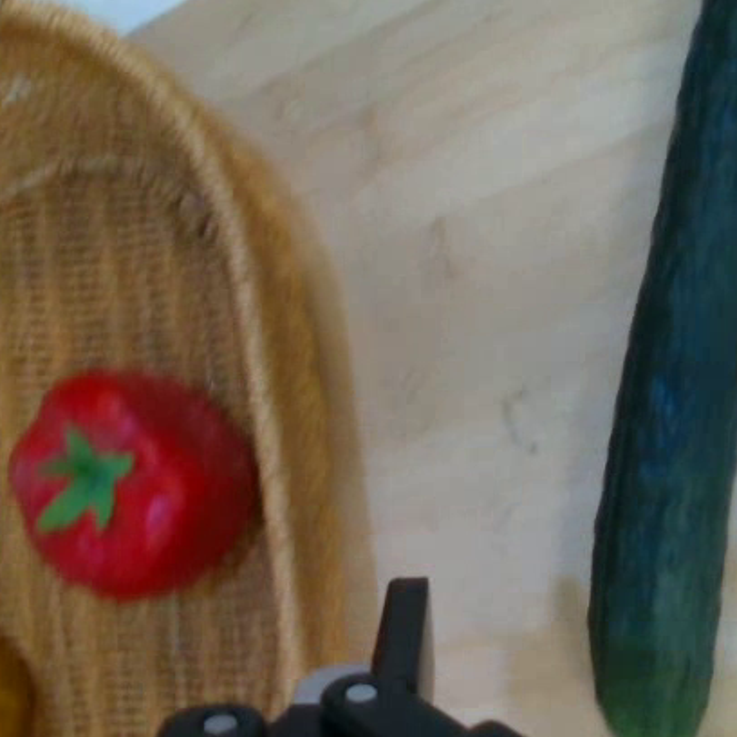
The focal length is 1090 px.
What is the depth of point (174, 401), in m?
0.380
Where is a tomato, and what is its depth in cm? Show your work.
Pixel: (130, 483)
Edge pixels: (31, 426), (235, 545)
Apparent size = sqrt((235 - 31)**2 + (545 - 426)**2) = 236 px
True size ~ 7.8 cm
Depth = focal length * true size / apparent size = 1090 * 7.8 / 236 = 36.0 cm
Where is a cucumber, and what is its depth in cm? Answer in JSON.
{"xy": [699, 347], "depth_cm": 31.6}
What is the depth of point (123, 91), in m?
0.407
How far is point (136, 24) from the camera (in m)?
0.439
